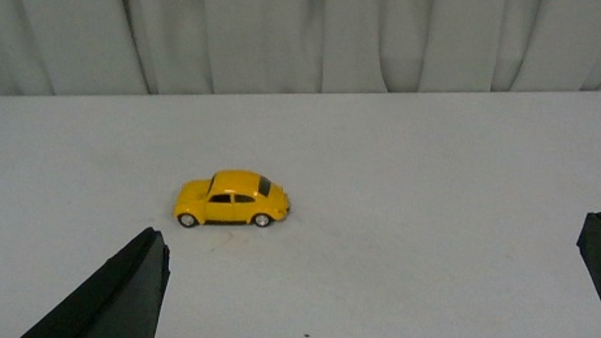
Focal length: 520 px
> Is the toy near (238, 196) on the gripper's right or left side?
left
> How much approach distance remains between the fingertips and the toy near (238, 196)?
28 cm
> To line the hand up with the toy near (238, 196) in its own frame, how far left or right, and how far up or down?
7 cm left / 22 cm down
